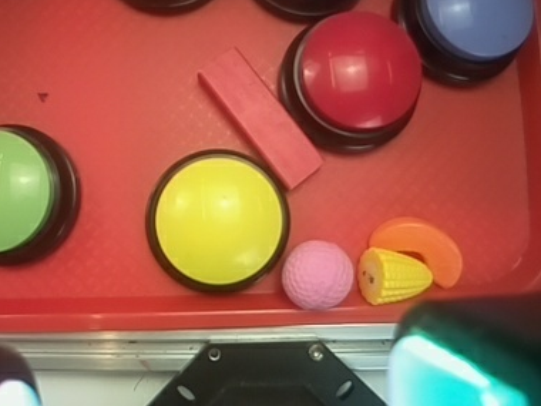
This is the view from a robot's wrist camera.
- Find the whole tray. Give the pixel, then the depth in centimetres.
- (74,73), 28.6 cm
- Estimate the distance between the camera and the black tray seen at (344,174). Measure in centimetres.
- I don't see a black tray.
